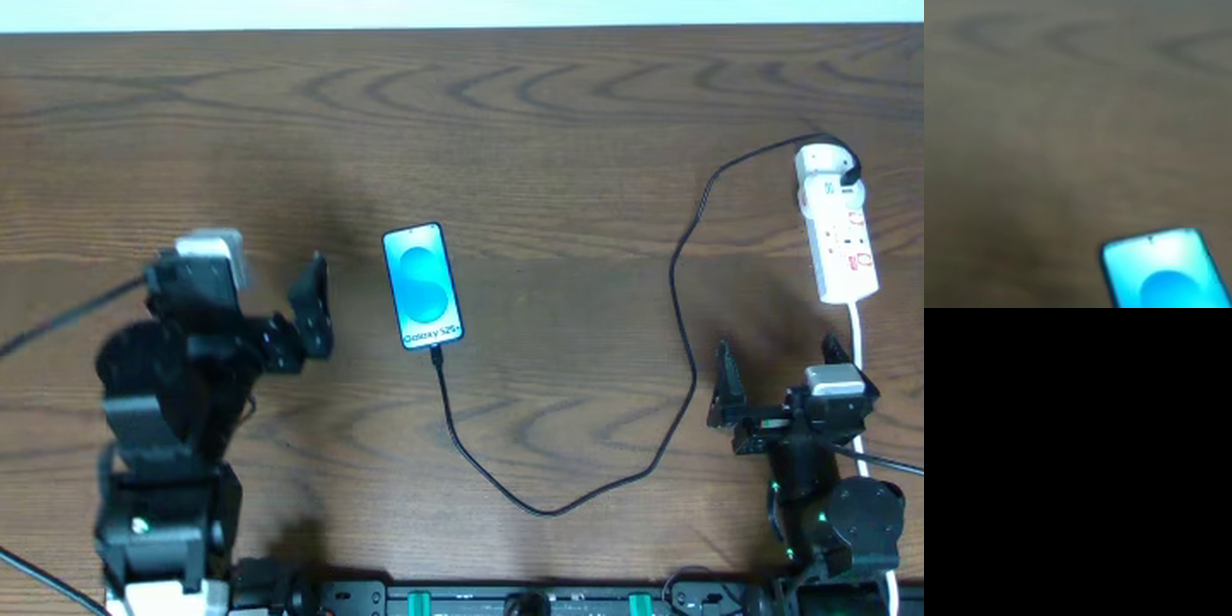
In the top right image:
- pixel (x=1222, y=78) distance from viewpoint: 53 centimetres
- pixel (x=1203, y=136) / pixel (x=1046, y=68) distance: 15 centimetres
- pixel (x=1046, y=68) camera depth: 50 centimetres
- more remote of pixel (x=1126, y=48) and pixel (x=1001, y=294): pixel (x=1126, y=48)
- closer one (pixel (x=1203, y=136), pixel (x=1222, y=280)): pixel (x=1222, y=280)
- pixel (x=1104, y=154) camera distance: 45 centimetres
